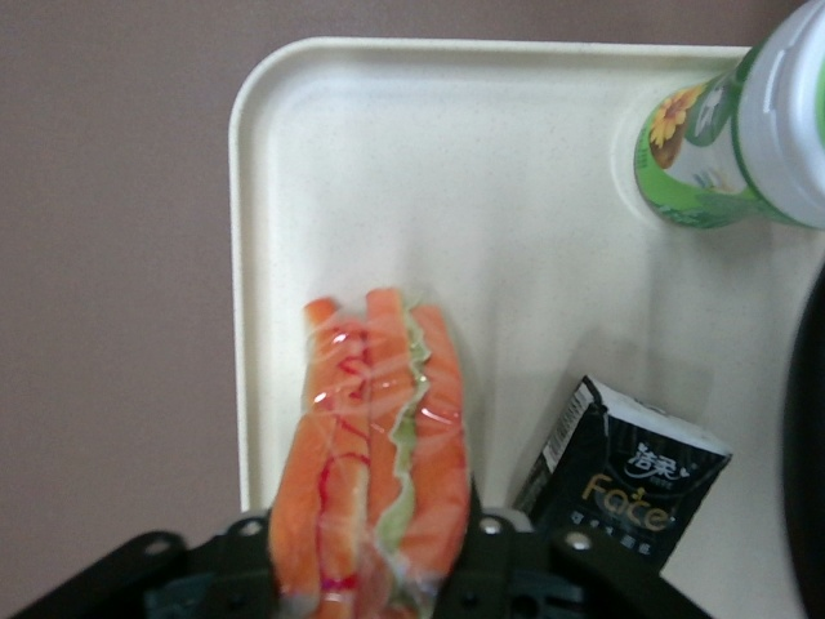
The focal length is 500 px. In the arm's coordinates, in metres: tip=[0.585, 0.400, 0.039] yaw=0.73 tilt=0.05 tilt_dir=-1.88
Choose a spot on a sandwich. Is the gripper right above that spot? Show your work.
Sandwich: at (373, 437)
Where the gripper would land: (386, 480)
Error right in the image: about 0.000 m
Error up in the image: about 0.024 m
Image right, in the arm's axes = (cos(yaw), sin(yaw)) = (cos(0.73), sin(0.73)) = (0.745, 0.667)
Image up, in the arm's axes = (-sin(yaw), cos(yaw)) = (-0.667, 0.745)
Move = error right * image right + error up * image up = 0.000 * (0.745, 0.667) + 0.024 * (-0.667, 0.745) = (-0.016, 0.018) m
New position = tip + move = (0.585, 0.400) + (-0.016, 0.018) = (0.569, 0.418) m
Distance to move = sqrt((-0.016)^2 + 0.018^2) = 0.024 m
Lined up (within 0.02 m)? 0.024 >= 0.02, so no
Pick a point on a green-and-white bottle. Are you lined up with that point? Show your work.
Green-and-white bottle: at (748, 136)
Where the gripper would land: (386, 480)
Error right in the image: about 0.090 m
Error up in the image: about 0.097 m
Image right, in the arm's axes = (cos(yaw), sin(yaw)) = (cos(0.73), sin(0.73)) = (0.745, 0.667)
Image up, in the arm's axes = (-sin(yaw), cos(yaw)) = (-0.667, 0.745)
Move = error right * image right + error up * image up = 0.090 * (0.745, 0.667) + 0.097 * (-0.667, 0.745) = (0.002, 0.132) m
New position = tip + move = (0.585, 0.400) + (0.002, 0.132) = (0.587, 0.532) m
Distance to move = sqrt(0.002^2 + 0.132^2) = 0.132 m
Lined up (within 0.02 m)? 0.132 >= 0.02, so no
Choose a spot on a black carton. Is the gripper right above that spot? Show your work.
Black carton: at (630, 480)
Where the gripper would land: (386, 480)
Error right in the image: about 0.081 m
Error up in the image: about -0.008 m
Image right, in the arm's axes = (cos(yaw), sin(yaw)) = (cos(0.73), sin(0.73)) = (0.745, 0.667)
Image up, in the arm's axes = (-sin(yaw), cos(yaw)) = (-0.667, 0.745)
Move = error right * image right + error up * image up = 0.081 * (0.745, 0.667) + (-0.008) * (-0.667, 0.745) = (0.066, 0.048) m
New position = tip + move = (0.585, 0.400) + (0.066, 0.048) = (0.651, 0.448) m
Distance to move = sqrt(0.066^2 + 0.048^2) = 0.082 m
Lined up (within 0.02 m)? 0.082 >= 0.02, so no
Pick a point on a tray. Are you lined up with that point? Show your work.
Tray: at (386, 154)
Where the gripper would land: (386, 480)
Error right in the image: about -0.002 m
Error up in the image: about 0.105 m
Image right, in the arm's axes = (cos(yaw), sin(yaw)) = (cos(0.73), sin(0.73)) = (0.745, 0.667)
Image up, in the arm's axes = (-sin(yaw), cos(yaw)) = (-0.667, 0.745)
Move = error right * image right + error up * image up = -0.002 * (0.745, 0.667) + 0.105 * (-0.667, 0.745) = (-0.072, 0.077) m
New position = tip + move = (0.585, 0.400) + (-0.072, 0.077) = (0.513, 0.477) m
Distance to move = sqrt((-0.072)^2 + 0.077^2) = 0.105 m
Lined up (within 0.02 m)? 0.105 >= 0.02, so no
